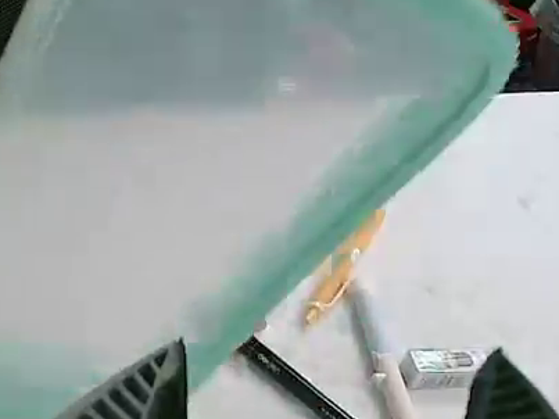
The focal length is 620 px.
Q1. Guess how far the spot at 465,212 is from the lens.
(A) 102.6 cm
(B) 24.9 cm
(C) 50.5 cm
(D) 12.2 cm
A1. (C) 50.5 cm

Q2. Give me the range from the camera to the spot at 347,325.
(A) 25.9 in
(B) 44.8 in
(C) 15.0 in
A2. (C) 15.0 in

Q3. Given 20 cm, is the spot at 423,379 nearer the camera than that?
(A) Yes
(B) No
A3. (B) No

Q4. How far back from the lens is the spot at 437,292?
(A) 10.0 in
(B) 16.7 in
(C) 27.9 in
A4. (B) 16.7 in

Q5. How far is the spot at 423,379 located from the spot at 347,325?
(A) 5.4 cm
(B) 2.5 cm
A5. (A) 5.4 cm

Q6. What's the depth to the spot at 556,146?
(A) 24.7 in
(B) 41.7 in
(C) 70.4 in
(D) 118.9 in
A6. (A) 24.7 in

